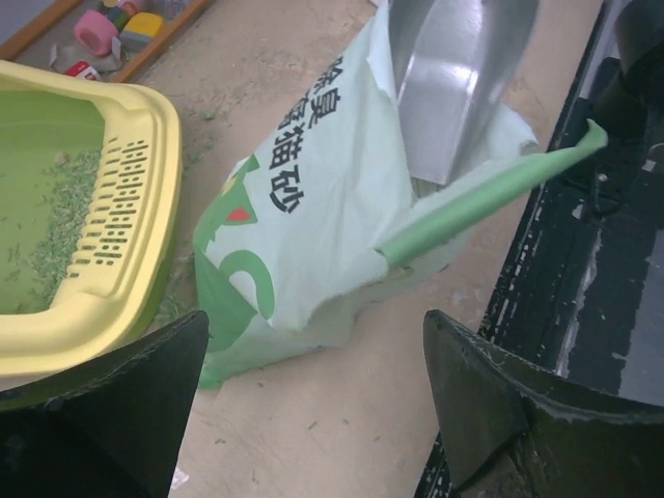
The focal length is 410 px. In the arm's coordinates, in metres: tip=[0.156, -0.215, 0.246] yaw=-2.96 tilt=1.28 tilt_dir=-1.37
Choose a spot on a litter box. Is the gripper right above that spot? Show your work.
Litter box: at (58, 118)
Spot straight below the gripper: (342, 394)
Error right in the image ~ -0.299 m
Error up in the image ~ 0.277 m
Image right, in the arm's axes = (cos(yaw), sin(yaw)) = (cos(-2.96), sin(-2.96)) = (-0.984, -0.181)
Image up, in the arm's axes = (-sin(yaw), cos(yaw)) = (0.181, -0.984)
Move = error right * image right + error up * image up = -0.299 * (-0.984, -0.181) + 0.277 * (0.181, -0.984) = (0.344, -0.218) m
Target = tip + move = (0.156, -0.215) + (0.344, -0.218) = (0.500, -0.433) m
Length of the move = sqrt(0.344**2 + (-0.218)**2) = 0.407 m
Lined up (within 0.02 m)? 0.407 >= 0.02, so no
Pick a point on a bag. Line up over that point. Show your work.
Bag: at (316, 230)
Spot straight below the gripper: (342, 394)
Error right in the image ~ -0.004 m
Error up in the image ~ 0.058 m
Image right, in the arm's axes = (cos(yaw), sin(yaw)) = (cos(-2.96), sin(-2.96)) = (-0.984, -0.181)
Image up, in the arm's axes = (-sin(yaw), cos(yaw)) = (0.181, -0.984)
Move = error right * image right + error up * image up = -0.004 * (-0.984, -0.181) + 0.058 * (0.181, -0.984) = (0.014, -0.056) m
Target = tip + move = (0.156, -0.215) + (0.014, -0.056) = (0.170, -0.271) m
Length of the move = sqrt(0.014**2 + (-0.056)**2) = 0.058 m
Lined up before the move (within 0.02 m)? 0.058 >= 0.02, so no
